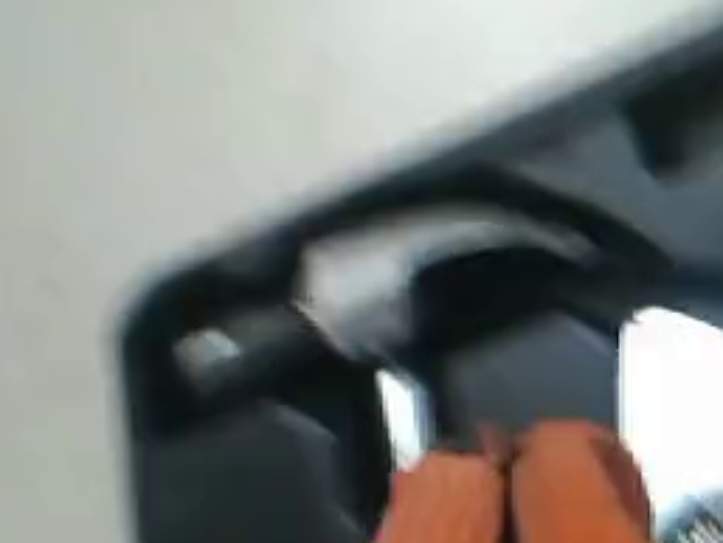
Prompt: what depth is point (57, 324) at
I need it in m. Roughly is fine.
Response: Approximately 0.35 m.

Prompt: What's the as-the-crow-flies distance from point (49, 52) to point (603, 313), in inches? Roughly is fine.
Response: Approximately 8 in.

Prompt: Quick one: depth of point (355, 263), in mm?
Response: Approximately 271 mm.

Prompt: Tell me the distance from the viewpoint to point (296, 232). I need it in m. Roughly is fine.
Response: Approximately 0.28 m.

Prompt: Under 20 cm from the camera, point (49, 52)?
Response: Nope.

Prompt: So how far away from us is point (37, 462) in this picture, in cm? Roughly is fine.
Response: Approximately 35 cm.

